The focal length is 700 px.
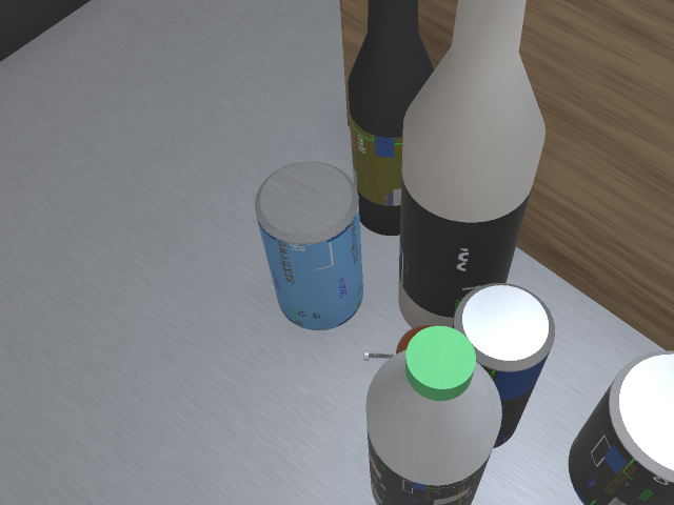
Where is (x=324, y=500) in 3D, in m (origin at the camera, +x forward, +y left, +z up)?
(0.457, 0.008, -0.161)

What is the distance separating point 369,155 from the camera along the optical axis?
497 millimetres

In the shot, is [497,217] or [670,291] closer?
[497,217]

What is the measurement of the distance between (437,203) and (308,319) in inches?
6.43

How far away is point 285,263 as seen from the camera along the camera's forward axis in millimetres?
452

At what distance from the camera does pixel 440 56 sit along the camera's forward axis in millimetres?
480

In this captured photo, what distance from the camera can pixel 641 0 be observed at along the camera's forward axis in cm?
34.3

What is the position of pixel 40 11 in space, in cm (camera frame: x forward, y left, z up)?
(72.6, 30.6, 24.9)

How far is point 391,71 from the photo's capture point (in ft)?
1.44

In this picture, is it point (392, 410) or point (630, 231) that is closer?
point (392, 410)

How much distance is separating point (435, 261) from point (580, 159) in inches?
4.48

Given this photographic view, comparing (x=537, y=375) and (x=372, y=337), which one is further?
(x=372, y=337)

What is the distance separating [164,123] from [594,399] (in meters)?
0.44

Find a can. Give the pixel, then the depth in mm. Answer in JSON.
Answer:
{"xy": [312, 243], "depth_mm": 428}

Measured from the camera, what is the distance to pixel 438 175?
366mm

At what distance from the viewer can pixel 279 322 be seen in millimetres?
532

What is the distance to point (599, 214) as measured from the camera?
0.46 metres

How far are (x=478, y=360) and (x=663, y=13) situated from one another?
0.19 m

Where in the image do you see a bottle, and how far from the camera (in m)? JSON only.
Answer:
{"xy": [431, 422], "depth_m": 0.319}
